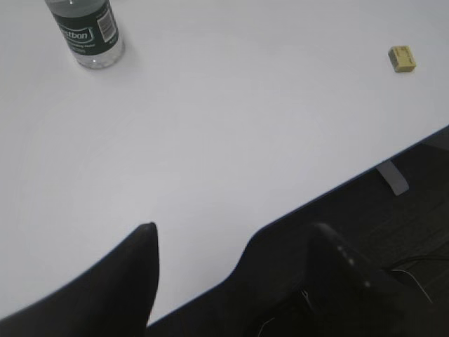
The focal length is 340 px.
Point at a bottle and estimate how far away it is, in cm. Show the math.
Position in the image: (86, 21)
Edges: (65, 39), (112, 15)
Size in the image = √((112 − 65)² + (39 − 15)²) = 53 px
Real size ≈ 5.5 cm
Distance = focal length × real size ÷ size in the image = 340 × 5.5 ÷ 53 = 35.3 cm
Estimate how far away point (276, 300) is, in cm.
100.4
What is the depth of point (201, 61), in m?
0.415
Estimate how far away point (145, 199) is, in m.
0.334
